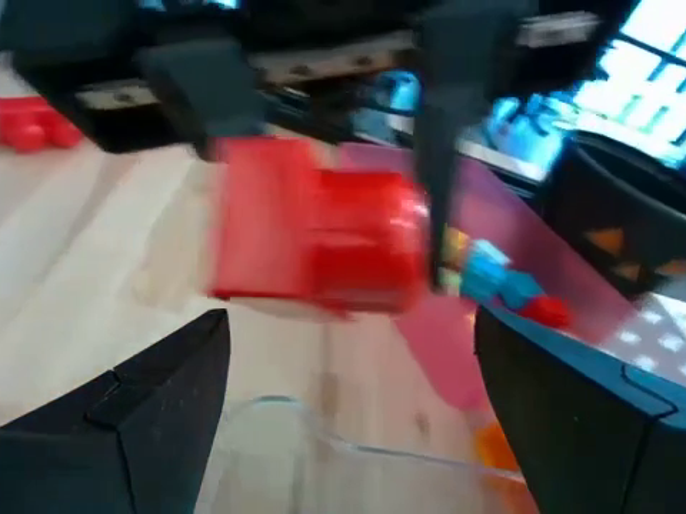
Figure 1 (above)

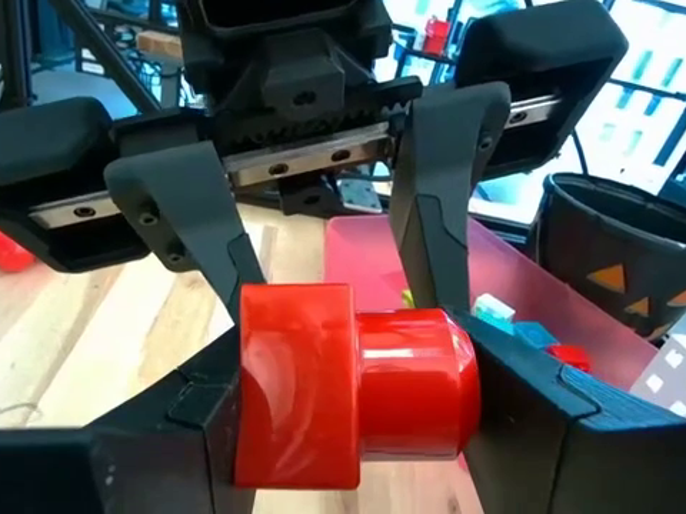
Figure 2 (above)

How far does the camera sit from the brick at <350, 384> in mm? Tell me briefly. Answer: Looks like 73 millimetres.
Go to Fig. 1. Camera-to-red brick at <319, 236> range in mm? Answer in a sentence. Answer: I'd estimate 88 millimetres.
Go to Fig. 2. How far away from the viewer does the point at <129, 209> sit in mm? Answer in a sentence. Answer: Its depth is about 121 millimetres.
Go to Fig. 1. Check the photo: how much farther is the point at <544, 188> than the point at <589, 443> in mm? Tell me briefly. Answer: Roughly 405 millimetres.
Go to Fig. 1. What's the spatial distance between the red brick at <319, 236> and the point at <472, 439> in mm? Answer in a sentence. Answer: It's about 278 millimetres.
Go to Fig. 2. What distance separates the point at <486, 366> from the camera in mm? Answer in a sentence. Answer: It's 81 millimetres away.
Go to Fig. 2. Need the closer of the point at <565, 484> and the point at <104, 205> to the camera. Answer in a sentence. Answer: The point at <565, 484> is the nearer one.
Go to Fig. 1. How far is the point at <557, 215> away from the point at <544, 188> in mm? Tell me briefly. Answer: ~37 millimetres
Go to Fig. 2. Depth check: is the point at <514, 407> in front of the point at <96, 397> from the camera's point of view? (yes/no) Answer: Yes
